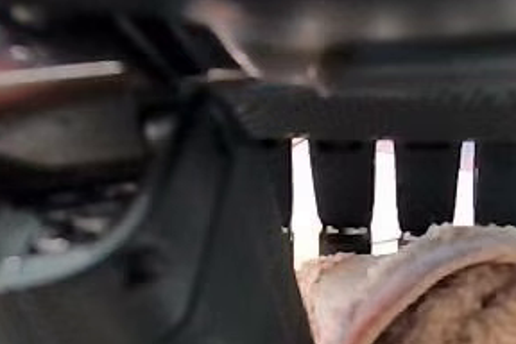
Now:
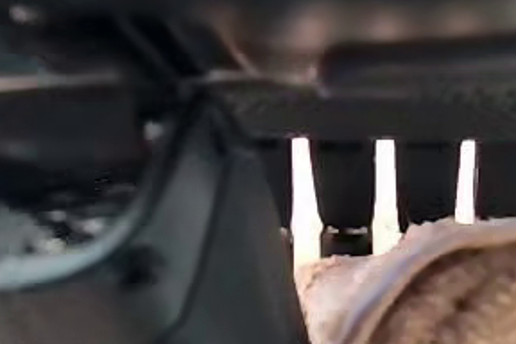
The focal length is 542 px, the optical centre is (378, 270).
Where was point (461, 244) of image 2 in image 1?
moved
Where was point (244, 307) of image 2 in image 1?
on the gripper
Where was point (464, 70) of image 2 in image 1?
on the gripper
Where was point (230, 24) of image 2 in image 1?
on the gripper
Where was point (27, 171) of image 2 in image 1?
on the gripper
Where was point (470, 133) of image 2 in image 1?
on the gripper
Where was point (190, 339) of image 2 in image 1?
on the gripper
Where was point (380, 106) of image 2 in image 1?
on the gripper
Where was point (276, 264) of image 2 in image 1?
on the gripper
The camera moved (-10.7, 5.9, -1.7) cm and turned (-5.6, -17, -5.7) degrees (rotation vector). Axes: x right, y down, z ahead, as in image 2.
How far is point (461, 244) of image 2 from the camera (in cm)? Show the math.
Same point in image 1: it moved, so can't triangulate
Depth ≈ 7.6 cm
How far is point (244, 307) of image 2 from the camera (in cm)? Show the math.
Same point in image 1: it moves with the camera, so can't triangulate
Depth ≈ 6.2 cm
